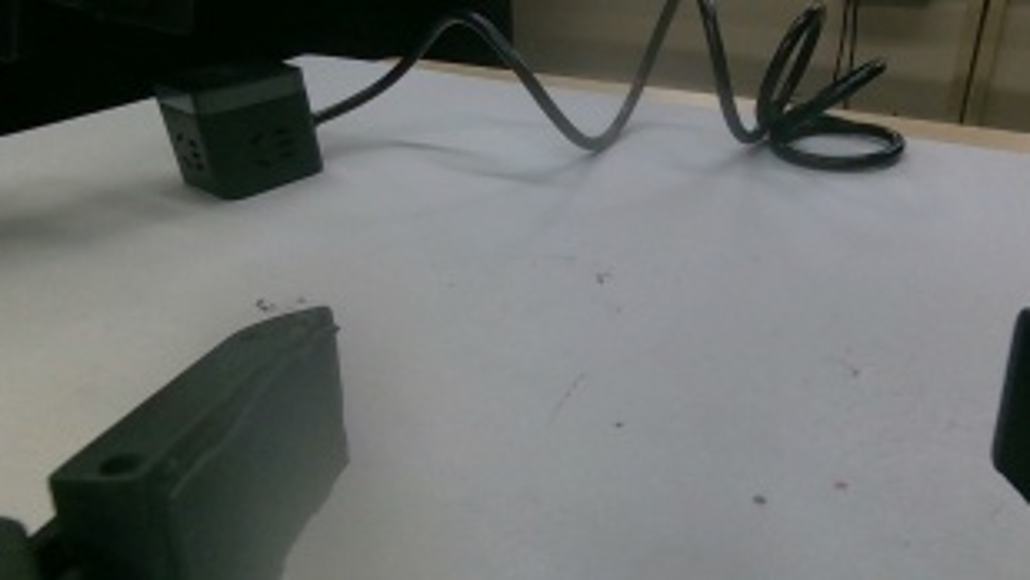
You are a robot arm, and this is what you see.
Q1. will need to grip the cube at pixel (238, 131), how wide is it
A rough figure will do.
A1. 3 inches

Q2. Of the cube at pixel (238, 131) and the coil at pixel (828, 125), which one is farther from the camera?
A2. the coil

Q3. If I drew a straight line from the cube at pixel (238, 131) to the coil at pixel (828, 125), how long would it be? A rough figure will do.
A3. 12 inches

